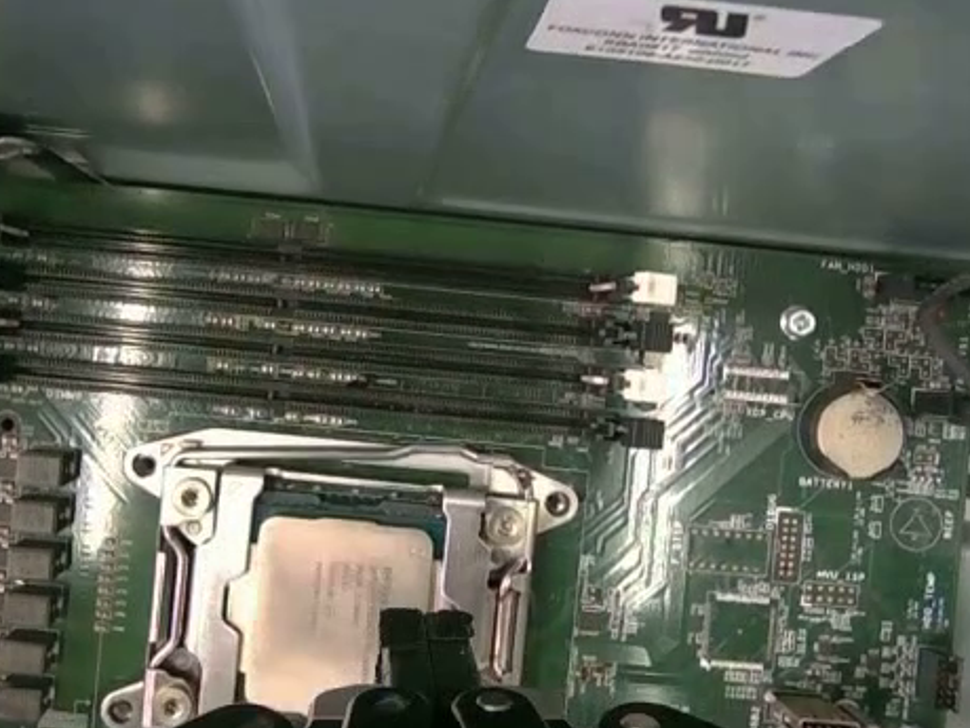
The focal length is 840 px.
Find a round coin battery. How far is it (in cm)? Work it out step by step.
Pixel: (859, 429)
Edge pixels: (839, 394), (879, 474)
Span in pixels = √((879 - 839)² + (474 - 394)²) = 89 px
Actual span ≈ 2.0 cm
Distance = focal length · actual span / span in pixels = 840 · 2.0 / 89 = 18.9 cm
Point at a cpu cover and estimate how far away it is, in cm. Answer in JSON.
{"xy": [222, 581], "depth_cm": 18.2}
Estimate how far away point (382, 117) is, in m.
0.123
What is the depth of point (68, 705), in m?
0.188
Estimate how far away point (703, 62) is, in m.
0.089
